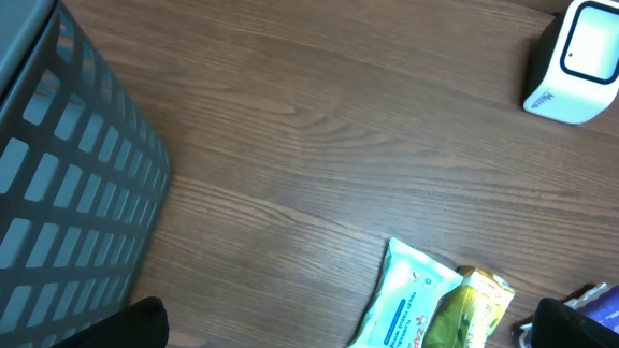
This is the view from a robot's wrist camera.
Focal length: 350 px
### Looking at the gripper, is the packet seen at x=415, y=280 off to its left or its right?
Confirmed: right.

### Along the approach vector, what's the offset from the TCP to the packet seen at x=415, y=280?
I'd say 22.4 centimetres.

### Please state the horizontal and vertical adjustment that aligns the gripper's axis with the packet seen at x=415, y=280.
It's 7.5 centimetres to the right and 17.5 centimetres down in the gripper's frame.

